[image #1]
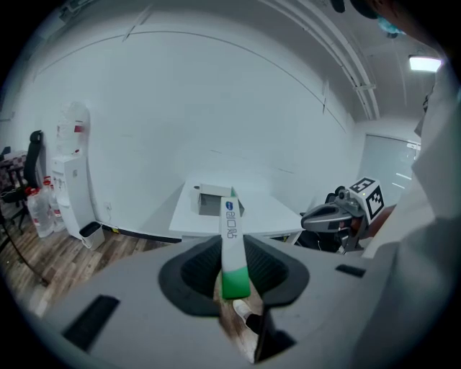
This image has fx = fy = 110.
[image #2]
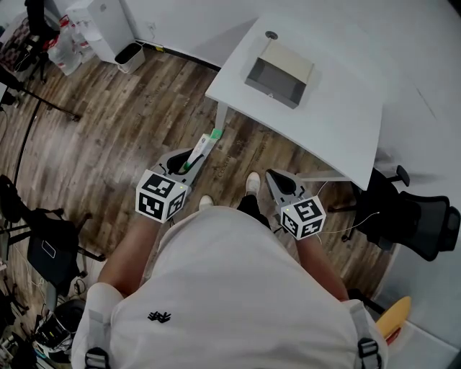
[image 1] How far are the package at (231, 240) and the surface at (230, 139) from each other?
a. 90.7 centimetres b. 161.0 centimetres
a
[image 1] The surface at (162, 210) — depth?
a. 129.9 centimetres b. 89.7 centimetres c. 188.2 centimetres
b
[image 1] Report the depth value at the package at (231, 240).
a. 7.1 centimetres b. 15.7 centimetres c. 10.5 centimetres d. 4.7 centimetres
c
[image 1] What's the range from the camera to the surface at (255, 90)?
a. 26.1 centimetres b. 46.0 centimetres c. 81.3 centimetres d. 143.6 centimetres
c
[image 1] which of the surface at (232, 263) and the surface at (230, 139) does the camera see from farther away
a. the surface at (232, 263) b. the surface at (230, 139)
b
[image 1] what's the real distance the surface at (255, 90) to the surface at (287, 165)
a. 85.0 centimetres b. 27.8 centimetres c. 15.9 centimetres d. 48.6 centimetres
a
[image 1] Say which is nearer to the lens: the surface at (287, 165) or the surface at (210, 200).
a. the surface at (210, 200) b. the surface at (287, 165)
a
